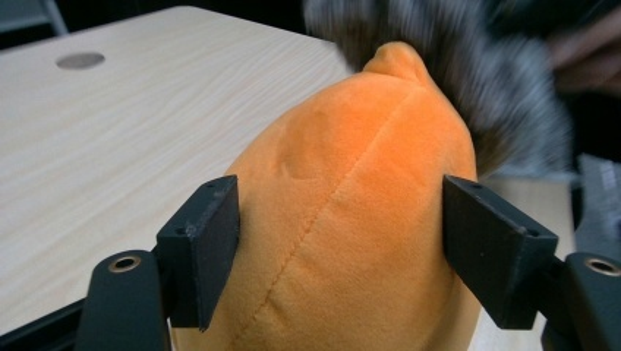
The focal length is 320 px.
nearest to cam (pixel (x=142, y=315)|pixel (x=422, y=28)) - pixel (x=142, y=315)
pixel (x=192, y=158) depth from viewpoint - 25.8 cm
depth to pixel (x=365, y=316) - 8.5 cm
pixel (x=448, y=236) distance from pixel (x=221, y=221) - 6.4 cm
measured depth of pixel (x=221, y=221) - 8.3 cm
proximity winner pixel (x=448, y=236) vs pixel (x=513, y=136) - pixel (x=448, y=236)
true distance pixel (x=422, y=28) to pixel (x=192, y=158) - 19.6 cm
